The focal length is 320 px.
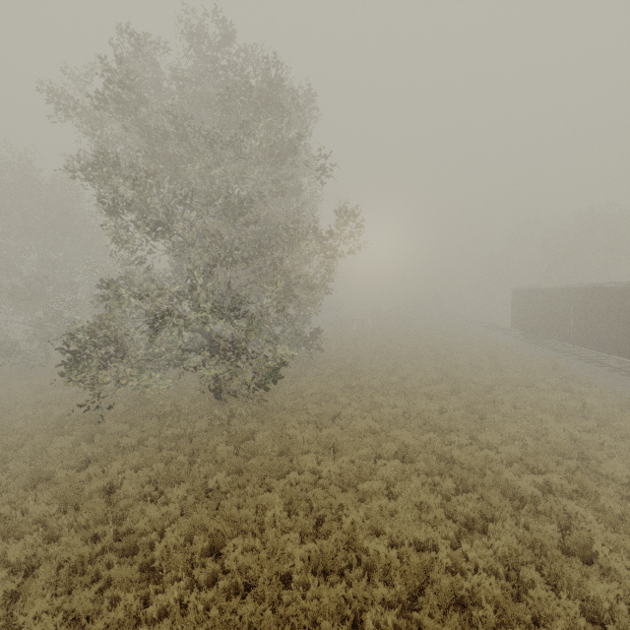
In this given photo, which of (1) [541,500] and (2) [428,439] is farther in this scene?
(2) [428,439]

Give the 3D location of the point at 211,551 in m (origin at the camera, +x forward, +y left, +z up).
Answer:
(6.96, 2.30, -5.23)

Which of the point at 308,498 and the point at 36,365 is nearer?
the point at 308,498

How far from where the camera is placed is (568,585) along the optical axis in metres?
5.59

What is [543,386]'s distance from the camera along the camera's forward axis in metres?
16.0

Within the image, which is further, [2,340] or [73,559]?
[2,340]

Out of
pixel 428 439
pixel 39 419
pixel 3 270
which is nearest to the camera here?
pixel 428 439

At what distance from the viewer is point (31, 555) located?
6.67m

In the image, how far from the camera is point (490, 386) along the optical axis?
15.9m

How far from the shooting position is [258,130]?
386 inches

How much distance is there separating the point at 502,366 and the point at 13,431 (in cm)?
2651

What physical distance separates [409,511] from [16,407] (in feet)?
64.2

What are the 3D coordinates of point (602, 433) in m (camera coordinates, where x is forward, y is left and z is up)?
(10.89, -9.95, -4.10)

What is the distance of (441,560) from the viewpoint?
19.9ft

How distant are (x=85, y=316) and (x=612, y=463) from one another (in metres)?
31.9

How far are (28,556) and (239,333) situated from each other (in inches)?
271

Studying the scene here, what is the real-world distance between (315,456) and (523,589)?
6.06m

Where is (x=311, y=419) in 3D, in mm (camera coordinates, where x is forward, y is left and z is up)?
(13273, 145, -4418)

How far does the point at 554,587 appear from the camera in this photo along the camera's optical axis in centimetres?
592

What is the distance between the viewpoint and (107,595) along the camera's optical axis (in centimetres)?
564

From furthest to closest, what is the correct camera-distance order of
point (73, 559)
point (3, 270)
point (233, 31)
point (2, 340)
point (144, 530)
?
point (3, 270), point (2, 340), point (233, 31), point (144, 530), point (73, 559)

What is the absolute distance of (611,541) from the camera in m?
6.23
